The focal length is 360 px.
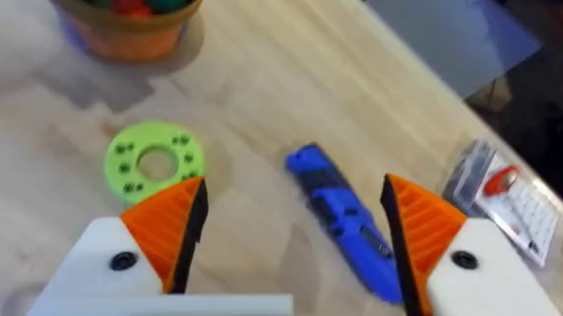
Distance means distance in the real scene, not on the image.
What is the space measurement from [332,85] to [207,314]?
415 mm

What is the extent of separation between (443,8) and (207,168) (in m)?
1.33

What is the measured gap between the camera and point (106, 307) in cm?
9.7

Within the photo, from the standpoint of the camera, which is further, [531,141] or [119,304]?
[531,141]

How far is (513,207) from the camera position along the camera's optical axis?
48.9cm

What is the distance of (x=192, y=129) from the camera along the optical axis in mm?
379

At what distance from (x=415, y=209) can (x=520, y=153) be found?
2.33m

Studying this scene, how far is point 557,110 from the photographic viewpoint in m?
2.34

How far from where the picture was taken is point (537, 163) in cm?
208.7

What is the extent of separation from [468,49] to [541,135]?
3.881 feet

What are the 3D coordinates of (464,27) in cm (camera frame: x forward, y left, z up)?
(137.4, -71.2, 51.0)

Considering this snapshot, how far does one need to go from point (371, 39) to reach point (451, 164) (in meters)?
0.22

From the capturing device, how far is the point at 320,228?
40.9cm

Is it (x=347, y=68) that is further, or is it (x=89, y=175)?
(x=347, y=68)

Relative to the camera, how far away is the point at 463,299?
0.10 meters

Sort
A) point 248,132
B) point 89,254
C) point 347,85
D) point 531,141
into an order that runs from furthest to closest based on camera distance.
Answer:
point 531,141 → point 347,85 → point 248,132 → point 89,254

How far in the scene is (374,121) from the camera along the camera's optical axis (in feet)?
1.60

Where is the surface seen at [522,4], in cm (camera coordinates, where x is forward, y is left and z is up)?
(134.3, -92.2, 59.0)

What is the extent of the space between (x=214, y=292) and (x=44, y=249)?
0.493 ft

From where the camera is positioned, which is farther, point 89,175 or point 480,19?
point 480,19

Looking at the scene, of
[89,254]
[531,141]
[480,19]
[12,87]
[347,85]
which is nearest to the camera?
[89,254]

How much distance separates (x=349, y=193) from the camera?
1.273 feet

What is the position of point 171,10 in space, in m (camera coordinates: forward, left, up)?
(0.328, 0.100, 0.135)
